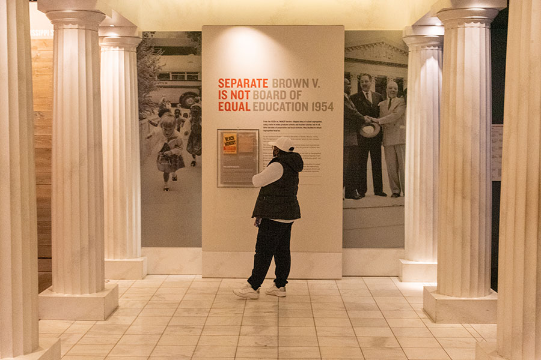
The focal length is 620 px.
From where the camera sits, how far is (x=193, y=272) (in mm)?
8891

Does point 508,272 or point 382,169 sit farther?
point 382,169

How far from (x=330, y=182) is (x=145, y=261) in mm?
2801

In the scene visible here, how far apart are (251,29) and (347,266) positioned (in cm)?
355

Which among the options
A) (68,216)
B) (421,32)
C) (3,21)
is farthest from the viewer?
(421,32)

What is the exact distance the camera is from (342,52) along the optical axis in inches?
331

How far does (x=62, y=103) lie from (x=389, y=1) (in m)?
4.83

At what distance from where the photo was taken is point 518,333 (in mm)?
4098

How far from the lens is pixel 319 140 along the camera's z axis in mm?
8500

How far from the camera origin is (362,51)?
870 centimetres

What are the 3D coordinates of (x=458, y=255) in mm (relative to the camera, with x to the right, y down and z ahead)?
(1930, 781, 6406)

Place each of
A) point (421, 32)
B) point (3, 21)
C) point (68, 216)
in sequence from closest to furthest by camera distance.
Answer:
point (3, 21) → point (68, 216) → point (421, 32)

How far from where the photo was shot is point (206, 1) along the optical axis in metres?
8.92

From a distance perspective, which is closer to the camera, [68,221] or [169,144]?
[68,221]

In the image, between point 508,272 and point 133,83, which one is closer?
point 508,272

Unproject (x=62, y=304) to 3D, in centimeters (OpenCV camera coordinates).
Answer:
(-216, 130, 648)

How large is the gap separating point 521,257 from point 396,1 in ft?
18.5

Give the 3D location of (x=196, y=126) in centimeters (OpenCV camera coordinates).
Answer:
(-103, -76, 876)

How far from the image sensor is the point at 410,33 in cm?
837

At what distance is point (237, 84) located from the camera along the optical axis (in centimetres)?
851

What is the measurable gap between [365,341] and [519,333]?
2.01m

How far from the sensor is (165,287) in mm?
8078

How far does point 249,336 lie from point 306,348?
0.64m
